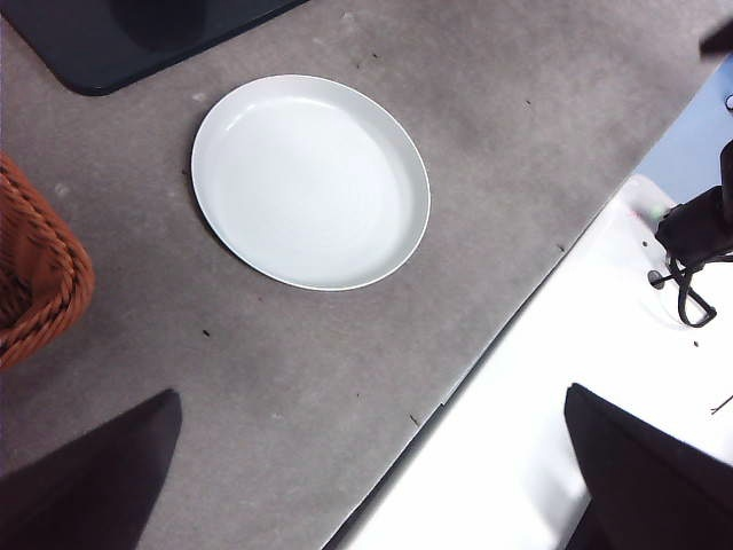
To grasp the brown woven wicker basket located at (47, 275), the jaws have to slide left.
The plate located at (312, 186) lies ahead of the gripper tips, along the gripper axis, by 30.8 cm.
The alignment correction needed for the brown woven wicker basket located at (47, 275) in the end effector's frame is 18.2 cm to the left and 3.0 cm down.
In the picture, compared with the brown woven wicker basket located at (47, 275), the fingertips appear lower.
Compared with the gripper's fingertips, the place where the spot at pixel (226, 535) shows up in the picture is lower.
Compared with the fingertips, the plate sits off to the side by 5.1 cm to the left.
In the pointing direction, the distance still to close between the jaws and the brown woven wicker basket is 16.6 cm.
